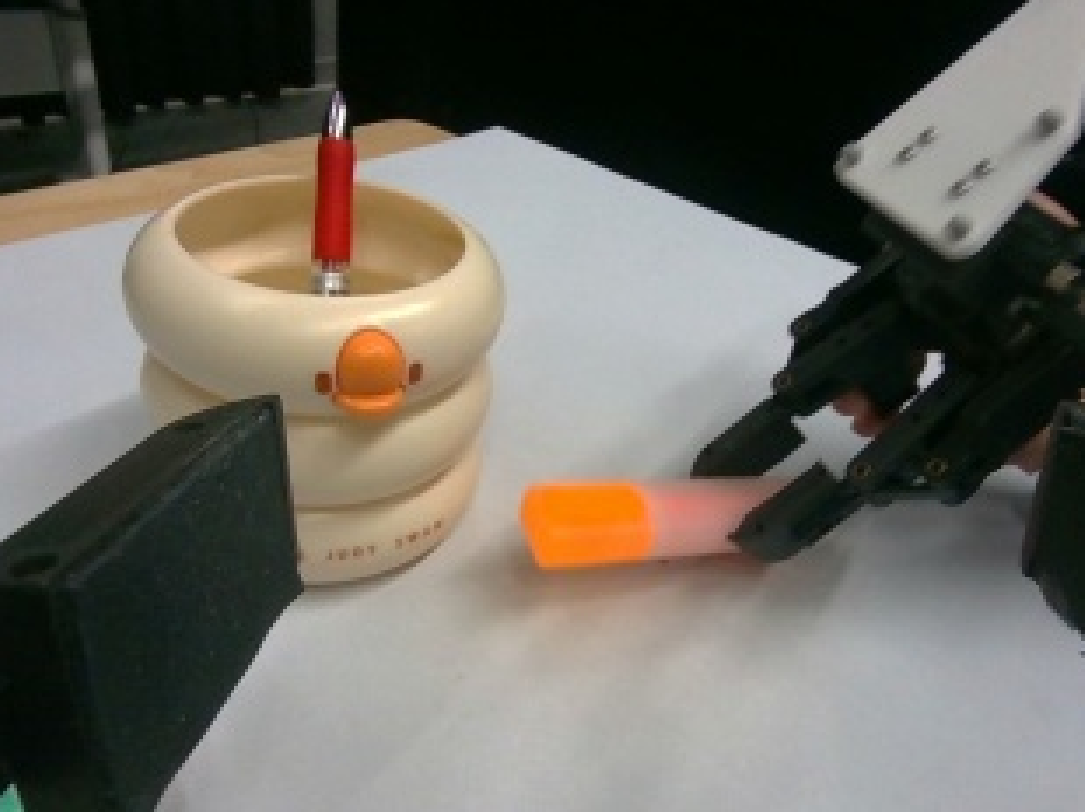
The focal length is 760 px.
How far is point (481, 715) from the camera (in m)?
0.212
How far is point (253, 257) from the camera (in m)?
0.250
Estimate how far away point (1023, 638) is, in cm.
27.7
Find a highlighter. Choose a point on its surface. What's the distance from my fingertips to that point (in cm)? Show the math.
Where the fingertips would meet: pixel (652, 450), depth ≈ 11.4 cm
Highlighter: pixel (635, 519), depth ≈ 23.6 cm
Ahead = object depth − fingertip depth = 23.6 − 11.4 = 12.2 cm
Right of the fingertips ≈ 0.5 cm
Down from the fingertips ≈ 3.0 cm
Total distance = √(ahead² + right² + down²) = √(12.2² + 0.5² + 3.0²) = 12.6 cm
